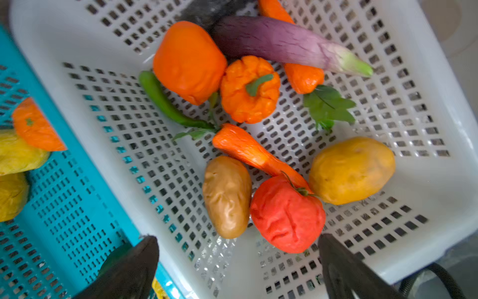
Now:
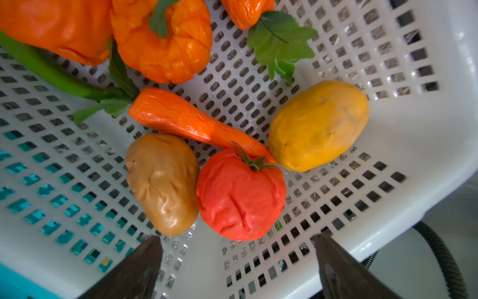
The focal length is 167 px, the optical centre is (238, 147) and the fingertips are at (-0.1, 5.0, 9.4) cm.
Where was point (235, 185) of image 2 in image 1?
[289, 202]
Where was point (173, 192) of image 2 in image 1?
[237, 201]
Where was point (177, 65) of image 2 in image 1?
[257, 113]
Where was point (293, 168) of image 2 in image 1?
[330, 200]
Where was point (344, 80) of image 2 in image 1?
[374, 138]
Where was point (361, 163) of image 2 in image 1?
[389, 205]
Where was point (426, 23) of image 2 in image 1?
[435, 113]
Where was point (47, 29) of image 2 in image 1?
[191, 85]
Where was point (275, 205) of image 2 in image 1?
[318, 224]
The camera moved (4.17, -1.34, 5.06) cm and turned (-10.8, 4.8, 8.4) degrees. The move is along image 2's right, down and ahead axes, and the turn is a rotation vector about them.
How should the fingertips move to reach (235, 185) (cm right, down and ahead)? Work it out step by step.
In image 1: (289, 202)
Lens distortion: small
With the camera's turn undone = (289, 202) rotated by (10.8, -4.8, -8.4) degrees = (277, 162)
Disparity in x = 277 - 235 = 42 px
Pixels from centre = 277 - 238 = 39 px
Depth = (focal length * move right - pixels from centre * move ahead) / disparity = (167 * 4.17 - 39 * 5.06) / 42 = (696.39 - 197.34) / 42 = 499.05 / 42 = 11.9 cm
Right of the camera: about -0.3 cm
Down from the camera: about 2.5 cm
From the fingertips = (right, down, depth) - fingertips = (-0.3, 2.5, 11.9) - (-0.1, 5.0, 9.4) = (-0.2, -2.5, 2.5) cm
Between the fingers? no
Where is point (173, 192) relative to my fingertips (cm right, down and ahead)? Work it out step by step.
In image 1: (237, 201)
Lens distortion: small
With the camera's turn undone = (237, 201) rotated by (10.8, -4.8, -8.4) degrees = (229, 169)
Disparity in x = 229 - 173 = 56 px
Pixels from centre = 229 - 238 = -9 px
Depth = (focal length * move right - pixels from centre * move ahead) / disparity = (167 * 4.17 - (-9) * 5.06) / 56 = (696.39 - (-45.54)) / 56 = 741.93 / 56 = 13.2 cm
Right of the camera: about -5.2 cm
Down from the camera: about 3.3 cm
From the fingertips = (right, down, depth) - fingertips = (-5.2, 3.3, 13.2) - (-0.1, 5.0, 9.4) = (-5.1, -1.7, 3.8) cm
Between the fingers? no
